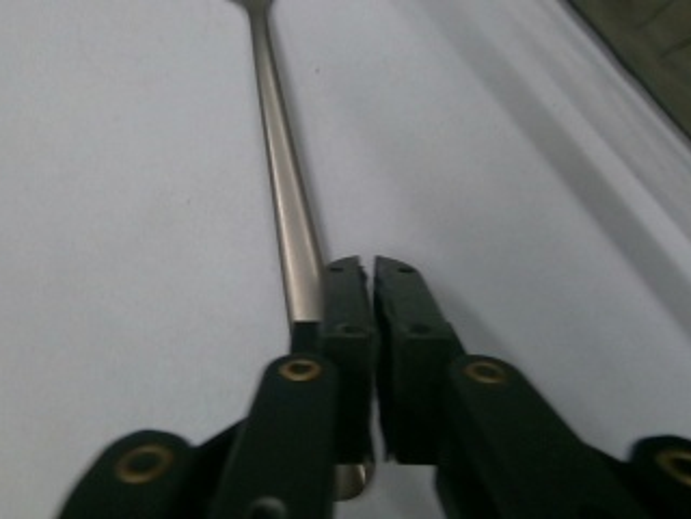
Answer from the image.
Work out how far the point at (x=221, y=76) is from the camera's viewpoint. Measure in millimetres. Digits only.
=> 127
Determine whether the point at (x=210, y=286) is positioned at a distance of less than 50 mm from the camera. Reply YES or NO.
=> NO
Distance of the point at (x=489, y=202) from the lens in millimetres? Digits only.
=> 118
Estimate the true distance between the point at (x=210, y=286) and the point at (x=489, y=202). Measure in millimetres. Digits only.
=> 72
